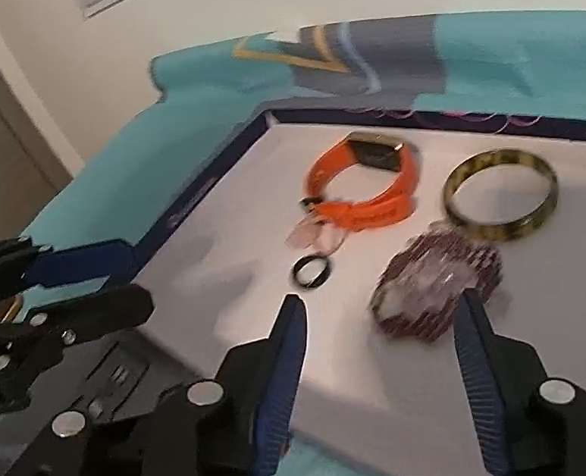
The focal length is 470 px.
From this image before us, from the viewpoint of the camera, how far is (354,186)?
0.920 feet

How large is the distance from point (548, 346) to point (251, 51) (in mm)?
403

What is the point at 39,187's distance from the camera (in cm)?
134.2

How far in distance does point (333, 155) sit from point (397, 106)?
5.1 cm

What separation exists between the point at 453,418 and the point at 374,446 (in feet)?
0.108

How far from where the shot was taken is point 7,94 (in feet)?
3.926

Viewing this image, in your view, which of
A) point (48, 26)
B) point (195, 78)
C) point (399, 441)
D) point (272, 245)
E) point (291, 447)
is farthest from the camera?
point (48, 26)

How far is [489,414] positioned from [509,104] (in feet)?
0.881

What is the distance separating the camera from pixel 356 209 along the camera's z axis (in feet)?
0.792

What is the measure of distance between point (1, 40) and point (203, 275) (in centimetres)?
134.4

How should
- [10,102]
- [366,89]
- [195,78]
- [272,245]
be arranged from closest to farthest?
[272,245]
[366,89]
[195,78]
[10,102]

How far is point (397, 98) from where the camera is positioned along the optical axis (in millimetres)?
326

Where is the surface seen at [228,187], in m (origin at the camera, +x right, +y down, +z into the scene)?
(-0.046, -0.035, 0.328)

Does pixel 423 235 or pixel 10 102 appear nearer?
pixel 423 235

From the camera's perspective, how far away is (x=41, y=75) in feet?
3.599

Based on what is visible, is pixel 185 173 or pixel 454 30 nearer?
pixel 454 30

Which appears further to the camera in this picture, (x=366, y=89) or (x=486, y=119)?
(x=366, y=89)

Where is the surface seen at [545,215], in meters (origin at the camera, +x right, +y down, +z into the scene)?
(0.119, -0.009, 0.197)

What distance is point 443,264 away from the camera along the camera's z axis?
0.614ft

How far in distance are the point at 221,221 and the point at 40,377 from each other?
7.15 inches

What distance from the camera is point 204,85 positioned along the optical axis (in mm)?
538

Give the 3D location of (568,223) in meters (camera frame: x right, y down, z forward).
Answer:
(0.128, -0.004, 0.191)

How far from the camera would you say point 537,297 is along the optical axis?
177 millimetres
